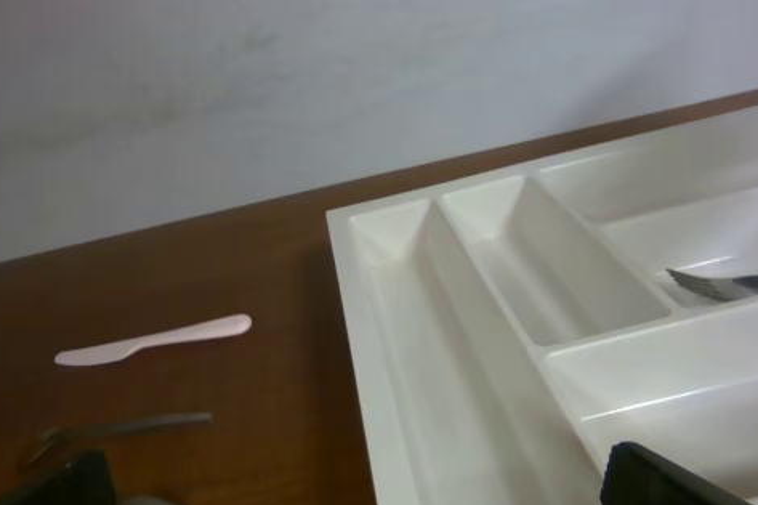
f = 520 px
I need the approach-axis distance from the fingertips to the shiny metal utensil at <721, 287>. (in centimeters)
23.5 centimeters
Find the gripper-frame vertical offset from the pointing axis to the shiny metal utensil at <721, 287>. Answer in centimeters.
Down: 7.6 centimeters
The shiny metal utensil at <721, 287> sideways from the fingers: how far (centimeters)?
Right: 23.7 centimeters
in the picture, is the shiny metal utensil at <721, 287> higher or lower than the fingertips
Higher
